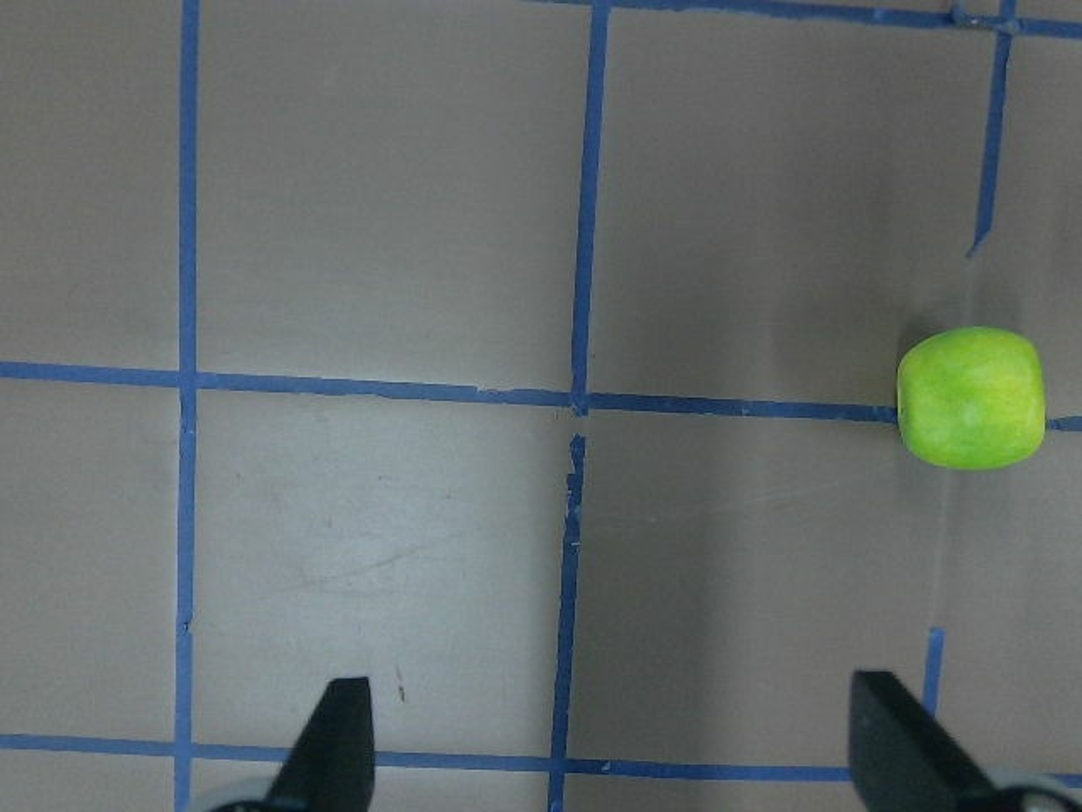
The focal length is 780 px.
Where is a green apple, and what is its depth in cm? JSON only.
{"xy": [972, 396], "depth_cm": 43.2}
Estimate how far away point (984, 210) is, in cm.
48.1
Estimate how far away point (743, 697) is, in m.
0.510
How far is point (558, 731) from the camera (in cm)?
50.9
